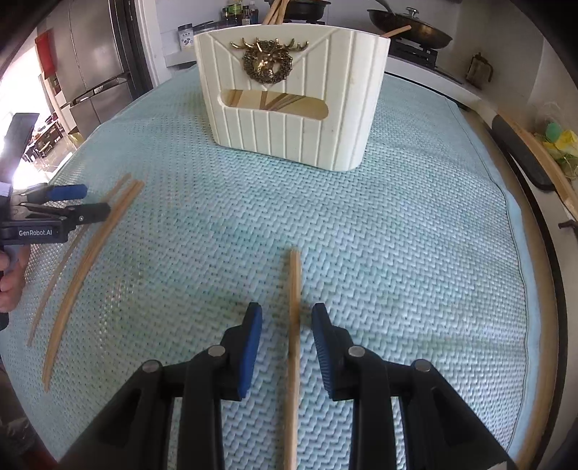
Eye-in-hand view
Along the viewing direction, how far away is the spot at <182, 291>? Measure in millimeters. The camera is 133 mm from the spot at <182, 291>.
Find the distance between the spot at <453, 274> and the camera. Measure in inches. About 5.4 in from the camera.
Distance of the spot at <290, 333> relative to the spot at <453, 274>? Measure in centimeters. Around 13.2 cm, point to point.
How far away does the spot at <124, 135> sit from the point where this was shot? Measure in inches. Roughly 10.0 in from the viewpoint.
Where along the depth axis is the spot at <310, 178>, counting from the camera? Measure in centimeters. Maybe 18.3 cm.
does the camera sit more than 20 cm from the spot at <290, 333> nope
